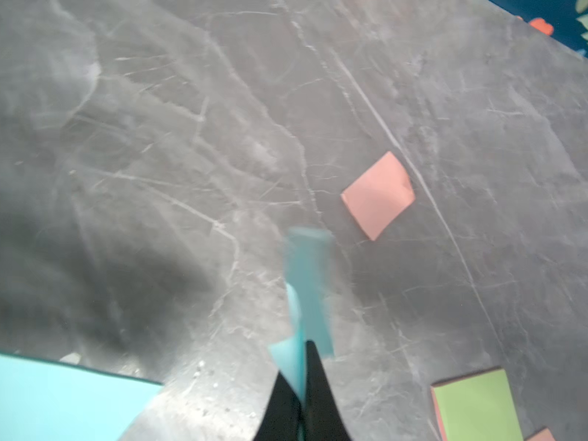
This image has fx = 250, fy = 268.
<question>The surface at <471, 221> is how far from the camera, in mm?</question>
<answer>Roughly 260 mm</answer>
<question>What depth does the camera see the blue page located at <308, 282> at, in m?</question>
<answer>Roughly 0.224 m</answer>
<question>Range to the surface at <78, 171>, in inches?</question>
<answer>Roughly 8.2 in</answer>
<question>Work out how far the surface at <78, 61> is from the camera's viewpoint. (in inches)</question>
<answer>Roughly 8.8 in</answer>
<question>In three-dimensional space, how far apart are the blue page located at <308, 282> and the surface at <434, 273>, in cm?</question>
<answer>Roughly 12.7 cm</answer>
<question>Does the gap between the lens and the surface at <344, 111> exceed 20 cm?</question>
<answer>Yes</answer>
